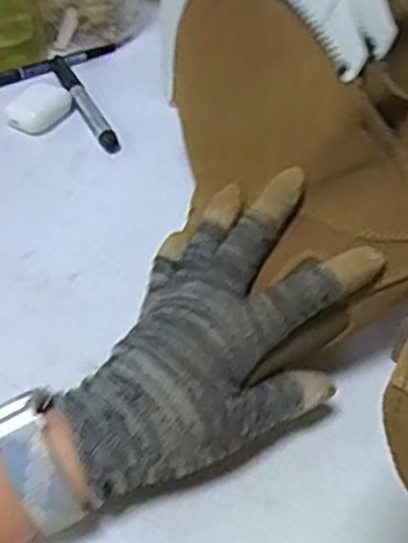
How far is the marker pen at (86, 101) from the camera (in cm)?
62.0
